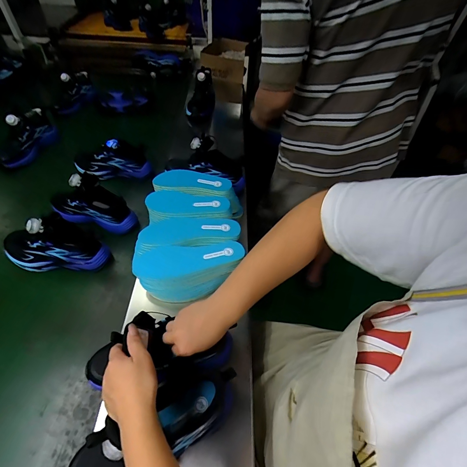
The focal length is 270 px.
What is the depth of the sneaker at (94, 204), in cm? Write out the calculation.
Edge pixels: (70, 175), (136, 226)
Physical size across the view ≈ 19.7 cm
Size in the image = √((136 - 70)² + (226 - 175)²) = 83 px
Distance from the camera = focal length × physical size / size in the image = 270 × 19.7 / 83 = 64.1 cm
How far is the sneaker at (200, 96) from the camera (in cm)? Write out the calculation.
Edge pixels: (210, 69), (194, 128)
Physical size across the view ≈ 22.6 cm
Size in the image = √((210 - 194)² + (128 - 69)²) = 61 px
Distance from the camera = focal length × physical size / size in the image = 270 × 22.6 / 61 = 100.0 cm
